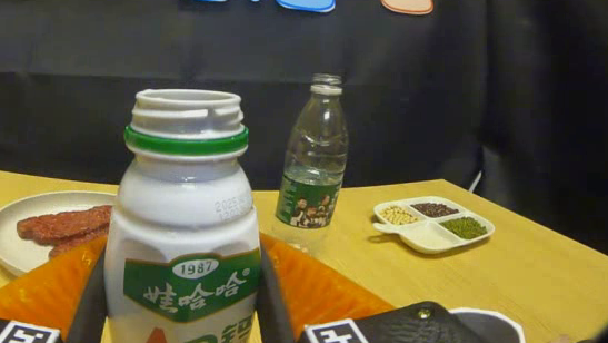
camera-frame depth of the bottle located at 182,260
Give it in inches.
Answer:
Approximately 3.9 inches
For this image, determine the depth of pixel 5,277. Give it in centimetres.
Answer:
Approximately 21.0 centimetres
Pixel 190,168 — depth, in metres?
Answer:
Approximately 0.099 metres
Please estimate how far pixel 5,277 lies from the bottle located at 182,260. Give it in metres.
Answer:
Approximately 0.234 metres
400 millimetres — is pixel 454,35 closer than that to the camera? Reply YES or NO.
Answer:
NO
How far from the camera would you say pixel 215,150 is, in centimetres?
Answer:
Approximately 10.0 centimetres
